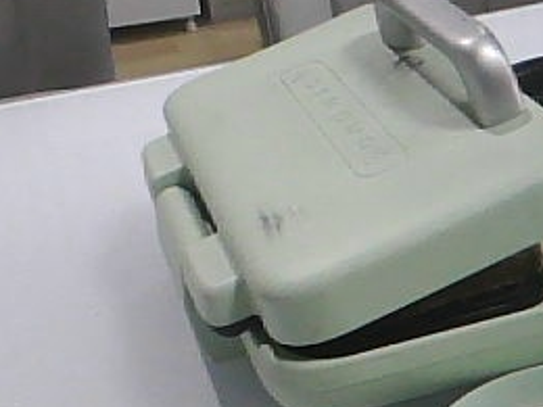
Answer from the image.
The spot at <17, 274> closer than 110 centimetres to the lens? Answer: yes
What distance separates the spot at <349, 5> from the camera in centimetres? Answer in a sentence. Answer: The range from the camera to the spot at <349, 5> is 144.9 centimetres.
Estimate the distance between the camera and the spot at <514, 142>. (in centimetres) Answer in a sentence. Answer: The z-distance from the camera to the spot at <514, 142> is 45.3 centimetres.
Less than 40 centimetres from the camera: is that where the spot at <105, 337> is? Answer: no
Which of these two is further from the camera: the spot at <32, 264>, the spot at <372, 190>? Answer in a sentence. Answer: Ranking the spot at <32, 264> and the spot at <372, 190> by depth, the farther comes out as the spot at <32, 264>.
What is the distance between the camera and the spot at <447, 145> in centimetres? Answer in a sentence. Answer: The spot at <447, 145> lies at roughly 47.0 centimetres from the camera.
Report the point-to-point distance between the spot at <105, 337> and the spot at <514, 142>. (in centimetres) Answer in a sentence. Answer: The estimated distance from the spot at <514, 142> to the spot at <105, 337> is 26.2 centimetres.
